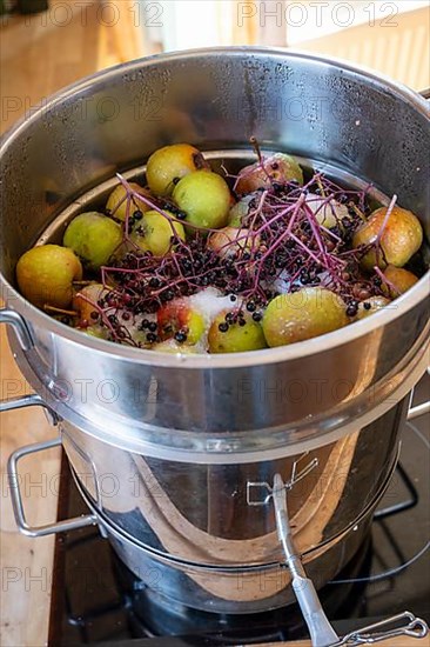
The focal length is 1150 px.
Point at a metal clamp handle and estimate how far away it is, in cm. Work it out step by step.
Pixel: (19, 498)
Opposite edges: (17, 449), (54, 533)
Size in the image = √((54 − 17)² + (533 − 449)²) = 92 px
Real size ≈ 7.9 cm
Distance = focal length × real size ÷ size in the image = 1150 × 7.9 ÷ 92 = 98.8 cm
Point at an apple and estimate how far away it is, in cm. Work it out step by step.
Pixel: (303, 315)
Opposite edges: (263, 326), (345, 305)
Size in the image = √((345 − 263)² + (326 − 305)²) = 85 px
Real size ≈ 6.0 cm
Distance = focal length × real size ÷ size in the image = 1150 × 6.0 ÷ 85 = 81.2 cm
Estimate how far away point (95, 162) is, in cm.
100.7
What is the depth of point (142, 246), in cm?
92.4
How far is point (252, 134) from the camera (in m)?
1.029
